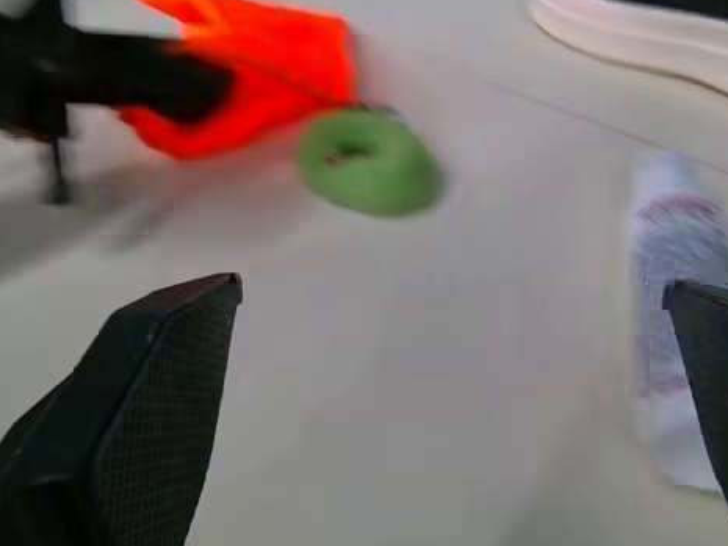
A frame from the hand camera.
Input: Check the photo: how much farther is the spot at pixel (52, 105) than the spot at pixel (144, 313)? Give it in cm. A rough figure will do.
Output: Roughly 18 cm
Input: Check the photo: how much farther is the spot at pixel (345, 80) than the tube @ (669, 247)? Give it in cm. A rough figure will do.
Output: Roughly 14 cm
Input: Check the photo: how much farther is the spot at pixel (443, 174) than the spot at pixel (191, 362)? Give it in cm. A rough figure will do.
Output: Roughly 21 cm
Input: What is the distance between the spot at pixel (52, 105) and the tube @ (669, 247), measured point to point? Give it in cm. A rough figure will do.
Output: Roughly 24 cm
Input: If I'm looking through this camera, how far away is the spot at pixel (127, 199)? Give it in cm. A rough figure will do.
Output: Roughly 29 cm
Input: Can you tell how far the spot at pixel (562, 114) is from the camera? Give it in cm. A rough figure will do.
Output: Roughly 33 cm
